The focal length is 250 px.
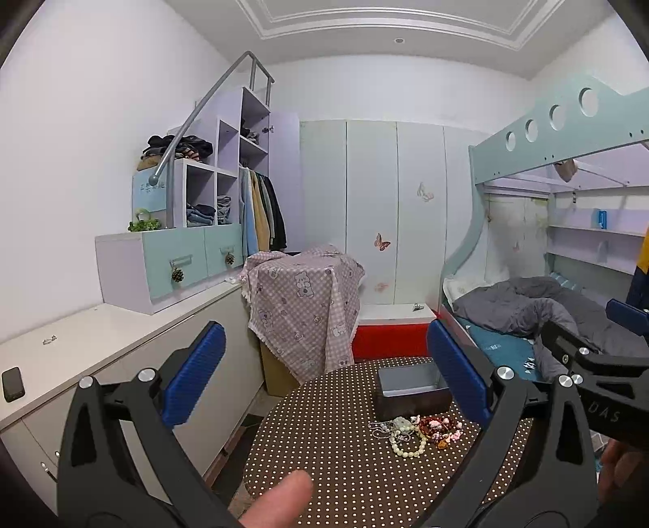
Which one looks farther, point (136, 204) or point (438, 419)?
point (136, 204)

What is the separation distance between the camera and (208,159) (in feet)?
3.602

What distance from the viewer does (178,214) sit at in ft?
2.937

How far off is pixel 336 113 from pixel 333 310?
1.514 metres

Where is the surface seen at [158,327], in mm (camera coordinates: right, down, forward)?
(-518, 236, 626)

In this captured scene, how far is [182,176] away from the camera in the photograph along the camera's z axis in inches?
34.64

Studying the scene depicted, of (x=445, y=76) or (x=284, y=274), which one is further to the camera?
(x=445, y=76)

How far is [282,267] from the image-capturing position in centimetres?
127.7

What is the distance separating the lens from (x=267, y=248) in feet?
4.999

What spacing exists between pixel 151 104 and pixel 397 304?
216.2cm

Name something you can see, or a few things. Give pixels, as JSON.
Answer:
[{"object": "phone", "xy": [12, 384]}, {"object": "low white cabinet", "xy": [102, 337]}]

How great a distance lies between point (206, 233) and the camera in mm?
1049

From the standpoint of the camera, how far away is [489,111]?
63.10 inches

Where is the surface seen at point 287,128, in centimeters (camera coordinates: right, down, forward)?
(-29.9, -94.9, 176.8)

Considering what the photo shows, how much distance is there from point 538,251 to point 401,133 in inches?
63.35

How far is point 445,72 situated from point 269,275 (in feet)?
7.203

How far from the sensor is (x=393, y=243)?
1.865 meters
